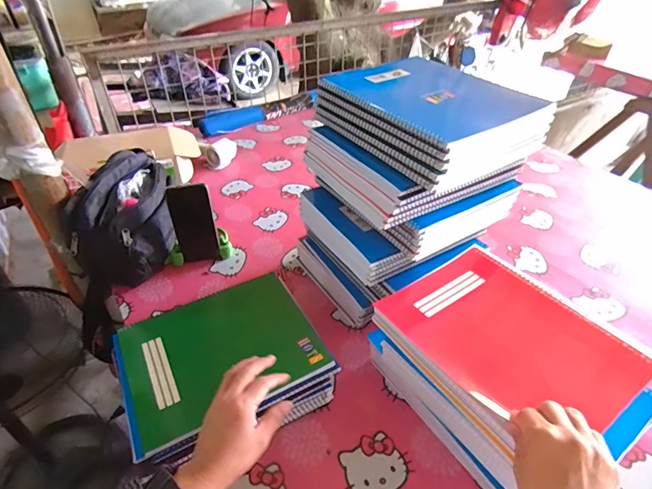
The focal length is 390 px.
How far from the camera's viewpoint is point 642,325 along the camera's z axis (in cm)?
68.0

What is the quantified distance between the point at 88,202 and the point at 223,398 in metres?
0.43

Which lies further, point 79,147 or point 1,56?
point 79,147

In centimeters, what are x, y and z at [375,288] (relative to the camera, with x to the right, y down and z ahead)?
(7.4, 6.7, 59.8)

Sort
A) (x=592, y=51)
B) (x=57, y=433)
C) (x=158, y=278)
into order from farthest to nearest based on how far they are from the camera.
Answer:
(x=592, y=51) > (x=57, y=433) > (x=158, y=278)

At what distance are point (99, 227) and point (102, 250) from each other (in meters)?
0.05

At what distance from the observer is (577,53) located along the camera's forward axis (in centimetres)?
188.2

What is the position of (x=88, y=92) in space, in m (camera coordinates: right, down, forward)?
(-0.660, -0.421, 1.089)

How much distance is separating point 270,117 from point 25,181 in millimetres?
828

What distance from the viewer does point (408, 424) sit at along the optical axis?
54.1cm

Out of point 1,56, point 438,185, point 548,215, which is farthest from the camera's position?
point 548,215

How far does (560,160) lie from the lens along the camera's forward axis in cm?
114.9

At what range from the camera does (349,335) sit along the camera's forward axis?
0.66 m

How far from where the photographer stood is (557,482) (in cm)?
29.5

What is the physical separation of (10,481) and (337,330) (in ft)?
4.19

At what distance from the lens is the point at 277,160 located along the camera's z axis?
3.675 feet

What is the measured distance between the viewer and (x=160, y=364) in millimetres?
512

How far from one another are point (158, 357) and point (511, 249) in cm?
69.6

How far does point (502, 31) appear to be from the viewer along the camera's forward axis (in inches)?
71.45

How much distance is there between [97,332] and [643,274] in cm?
112.5

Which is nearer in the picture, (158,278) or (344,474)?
(344,474)

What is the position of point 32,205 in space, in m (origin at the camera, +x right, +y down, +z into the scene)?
(-0.497, -0.065, 0.651)

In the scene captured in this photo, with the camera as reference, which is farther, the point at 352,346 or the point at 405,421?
the point at 352,346
